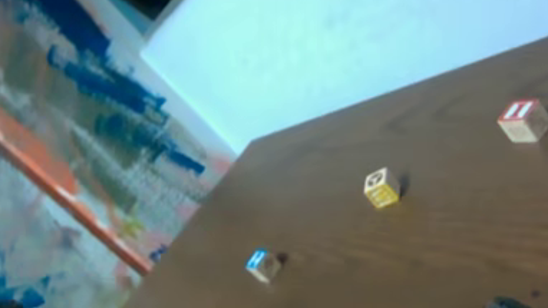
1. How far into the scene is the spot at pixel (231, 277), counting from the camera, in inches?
27.3 inches.
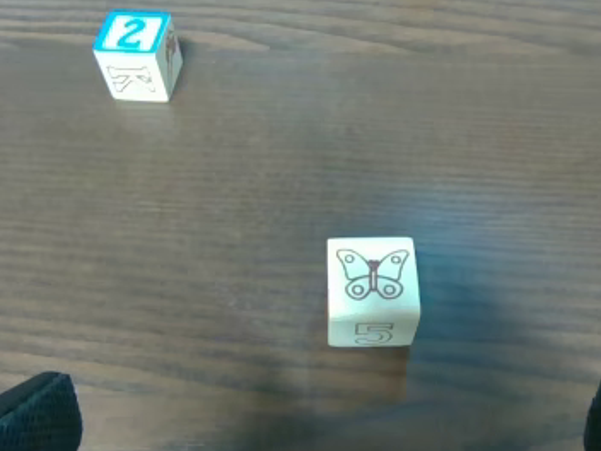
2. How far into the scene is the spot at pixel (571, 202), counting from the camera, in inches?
9.2 inches.
